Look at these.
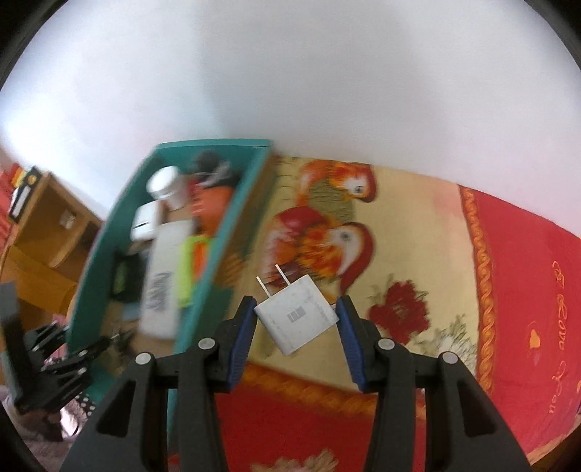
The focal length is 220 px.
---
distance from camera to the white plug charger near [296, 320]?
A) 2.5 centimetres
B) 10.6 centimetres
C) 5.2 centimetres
B

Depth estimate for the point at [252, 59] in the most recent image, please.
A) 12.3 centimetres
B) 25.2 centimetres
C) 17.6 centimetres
C

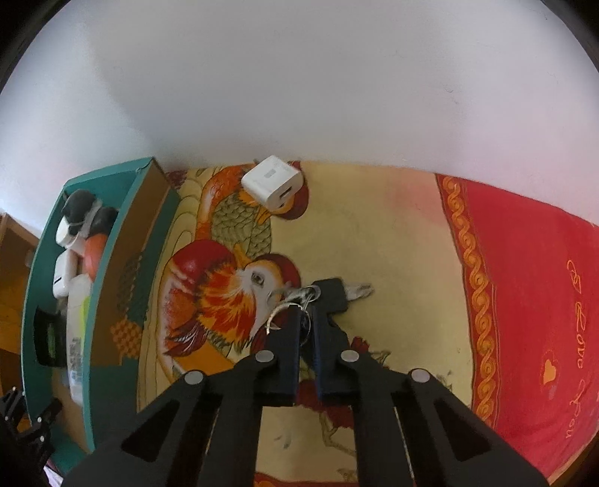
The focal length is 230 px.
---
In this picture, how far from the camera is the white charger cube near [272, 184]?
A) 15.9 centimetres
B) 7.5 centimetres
A

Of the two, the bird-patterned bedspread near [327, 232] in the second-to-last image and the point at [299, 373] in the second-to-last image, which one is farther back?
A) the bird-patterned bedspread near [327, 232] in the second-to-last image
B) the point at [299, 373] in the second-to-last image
A

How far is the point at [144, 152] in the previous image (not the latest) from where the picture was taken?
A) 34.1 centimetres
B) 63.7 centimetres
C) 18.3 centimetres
A

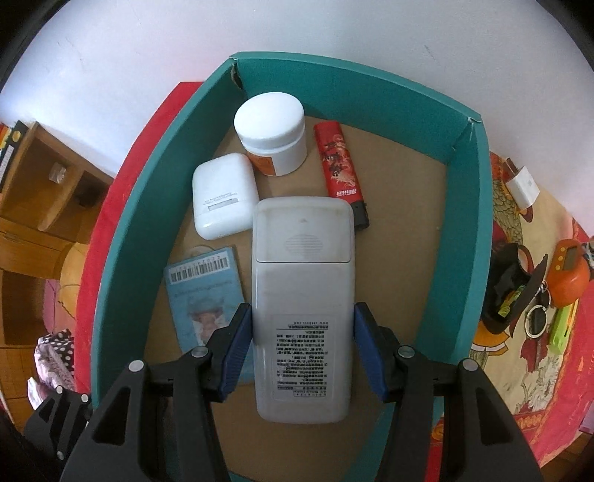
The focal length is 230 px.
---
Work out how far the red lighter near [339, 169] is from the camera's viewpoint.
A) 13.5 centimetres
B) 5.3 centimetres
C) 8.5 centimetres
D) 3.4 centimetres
A

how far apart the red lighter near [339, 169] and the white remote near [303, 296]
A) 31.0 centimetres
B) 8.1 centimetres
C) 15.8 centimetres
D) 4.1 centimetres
B

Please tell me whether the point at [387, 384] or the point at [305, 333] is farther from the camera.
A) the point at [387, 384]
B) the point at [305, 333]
B

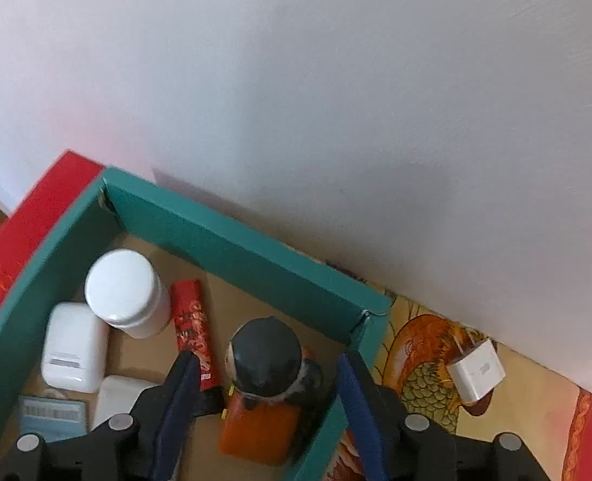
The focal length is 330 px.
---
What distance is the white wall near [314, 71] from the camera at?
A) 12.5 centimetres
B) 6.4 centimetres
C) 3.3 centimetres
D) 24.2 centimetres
A

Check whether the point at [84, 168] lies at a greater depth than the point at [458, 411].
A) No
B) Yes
B

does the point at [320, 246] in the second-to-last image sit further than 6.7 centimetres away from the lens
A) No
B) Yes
B

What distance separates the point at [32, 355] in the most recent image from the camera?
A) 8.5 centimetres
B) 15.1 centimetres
B

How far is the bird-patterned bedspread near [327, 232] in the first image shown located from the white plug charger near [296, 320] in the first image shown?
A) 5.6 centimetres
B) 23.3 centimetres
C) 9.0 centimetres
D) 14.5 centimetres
D

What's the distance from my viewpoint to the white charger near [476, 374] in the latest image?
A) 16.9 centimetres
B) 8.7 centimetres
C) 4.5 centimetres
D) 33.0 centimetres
A

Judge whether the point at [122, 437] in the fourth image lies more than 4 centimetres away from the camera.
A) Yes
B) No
A

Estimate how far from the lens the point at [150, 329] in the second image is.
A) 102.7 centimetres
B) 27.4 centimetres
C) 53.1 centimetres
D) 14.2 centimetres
D

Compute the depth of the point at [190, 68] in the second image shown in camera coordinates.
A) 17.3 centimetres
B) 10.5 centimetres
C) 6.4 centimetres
B

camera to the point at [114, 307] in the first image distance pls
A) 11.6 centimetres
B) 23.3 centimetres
B

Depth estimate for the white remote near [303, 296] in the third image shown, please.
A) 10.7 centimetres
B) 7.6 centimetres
A

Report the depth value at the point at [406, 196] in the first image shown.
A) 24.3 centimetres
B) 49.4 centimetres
A

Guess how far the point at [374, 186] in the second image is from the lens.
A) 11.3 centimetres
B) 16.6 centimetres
B

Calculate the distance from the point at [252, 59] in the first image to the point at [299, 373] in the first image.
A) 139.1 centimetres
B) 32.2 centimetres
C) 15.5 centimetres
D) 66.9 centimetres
B

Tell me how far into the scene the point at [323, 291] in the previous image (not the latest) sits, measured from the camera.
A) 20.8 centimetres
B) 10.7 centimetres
B

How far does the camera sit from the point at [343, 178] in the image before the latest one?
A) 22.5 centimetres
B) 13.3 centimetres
B

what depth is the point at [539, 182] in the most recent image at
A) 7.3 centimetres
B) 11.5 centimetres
B

